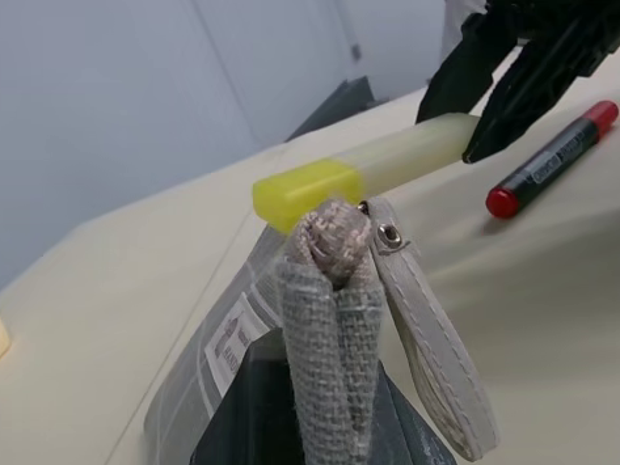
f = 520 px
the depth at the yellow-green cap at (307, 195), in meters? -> About 0.192 m from the camera.
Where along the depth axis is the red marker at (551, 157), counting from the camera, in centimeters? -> Roughly 28.9 cm from the viewpoint.
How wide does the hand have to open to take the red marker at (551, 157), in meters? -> Somewhere near 0.019 m.
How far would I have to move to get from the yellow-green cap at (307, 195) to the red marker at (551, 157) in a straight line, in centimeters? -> About 18.3 cm.
